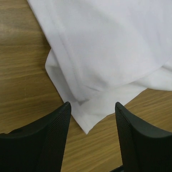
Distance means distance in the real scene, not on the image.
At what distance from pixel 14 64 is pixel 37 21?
4.8 centimetres

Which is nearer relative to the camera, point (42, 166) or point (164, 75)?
point (42, 166)

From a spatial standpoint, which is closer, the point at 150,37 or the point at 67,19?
the point at 67,19

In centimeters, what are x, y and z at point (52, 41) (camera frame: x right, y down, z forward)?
(-3.3, -4.4, 14.2)

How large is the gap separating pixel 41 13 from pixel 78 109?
0.371 feet

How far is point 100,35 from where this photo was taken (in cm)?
15.2

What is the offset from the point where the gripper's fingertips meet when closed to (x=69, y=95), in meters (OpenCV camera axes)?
(-0.027, -0.009, 0.026)

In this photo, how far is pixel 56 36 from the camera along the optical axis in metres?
0.143

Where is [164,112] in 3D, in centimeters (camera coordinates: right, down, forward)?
(15.9, 5.2, 26.7)

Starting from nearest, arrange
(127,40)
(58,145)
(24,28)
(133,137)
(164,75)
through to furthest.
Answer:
(133,137), (58,145), (24,28), (127,40), (164,75)

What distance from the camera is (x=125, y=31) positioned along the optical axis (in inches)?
6.34

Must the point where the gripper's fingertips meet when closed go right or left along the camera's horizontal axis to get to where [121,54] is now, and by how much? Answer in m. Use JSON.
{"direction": "right", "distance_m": 0.036}

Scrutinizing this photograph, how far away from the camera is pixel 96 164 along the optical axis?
22.5cm

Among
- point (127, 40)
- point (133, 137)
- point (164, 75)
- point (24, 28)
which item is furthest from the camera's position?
point (164, 75)

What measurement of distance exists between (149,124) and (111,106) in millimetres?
117

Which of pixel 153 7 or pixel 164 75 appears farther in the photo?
pixel 164 75

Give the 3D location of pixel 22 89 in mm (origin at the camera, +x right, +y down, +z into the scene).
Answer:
(-66, 4, 153)

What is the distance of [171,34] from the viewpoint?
0.624ft

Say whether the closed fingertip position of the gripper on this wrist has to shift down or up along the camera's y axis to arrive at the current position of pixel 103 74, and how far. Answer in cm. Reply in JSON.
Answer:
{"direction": "up", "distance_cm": 3.4}

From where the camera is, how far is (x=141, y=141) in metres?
0.059

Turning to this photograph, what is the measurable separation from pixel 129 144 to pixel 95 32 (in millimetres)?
116

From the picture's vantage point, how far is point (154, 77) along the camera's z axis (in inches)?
8.02

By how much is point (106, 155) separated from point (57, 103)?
0.427 ft

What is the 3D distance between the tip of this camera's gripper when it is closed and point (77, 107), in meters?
0.037

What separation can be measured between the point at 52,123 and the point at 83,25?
10.3 centimetres

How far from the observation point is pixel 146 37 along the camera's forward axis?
17.2 cm

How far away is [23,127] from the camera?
0.086 metres
